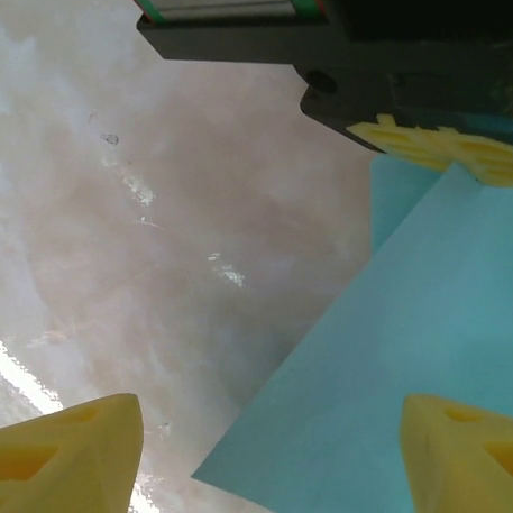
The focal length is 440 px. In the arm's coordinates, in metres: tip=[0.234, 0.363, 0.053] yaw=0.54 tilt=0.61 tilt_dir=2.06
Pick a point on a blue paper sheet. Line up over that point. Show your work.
Blue paper sheet: pixel (489, 302)
Spot straight below the gripper: (267, 387)
Gap right in the image ≈ 0.070 m
Gap up in the image ≈ 0.025 m
Image right, in the arm's axes = (cos(yaw), sin(yaw)) = (cos(0.54), sin(0.54)) = (0.858, 0.514)
Image up, in the arm's axes = (-sin(yaw), cos(yaw)) = (-0.514, 0.858)
Move = gap right × image right + gap up × image up = 0.070 × (0.858, 0.514) + 0.025 × (-0.514, 0.858) = (0.047, 0.057) m
Target = tip + move = (0.234, 0.363) + (0.047, 0.057) = (0.281, 0.420) m
Length of the move = √(0.047² + 0.057²) = 0.074 m
Lined up to begin with (within 0.02 m)? 0.074 ≥ 0.02, so no
